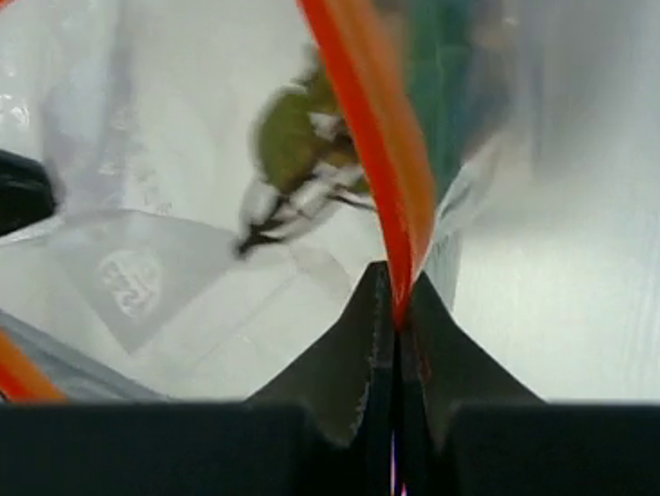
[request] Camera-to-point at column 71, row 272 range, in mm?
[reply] Approx. 600 mm
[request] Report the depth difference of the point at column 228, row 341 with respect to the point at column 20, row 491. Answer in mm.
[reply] Approx. 467 mm
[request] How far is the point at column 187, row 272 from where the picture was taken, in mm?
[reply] Approx. 514 mm
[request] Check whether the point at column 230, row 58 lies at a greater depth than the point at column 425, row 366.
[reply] Yes
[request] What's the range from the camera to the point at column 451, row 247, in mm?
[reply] Approx. 377 mm
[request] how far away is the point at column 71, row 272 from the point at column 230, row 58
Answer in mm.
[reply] Approx. 254 mm
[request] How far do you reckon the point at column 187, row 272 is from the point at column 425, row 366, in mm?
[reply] Approx. 437 mm
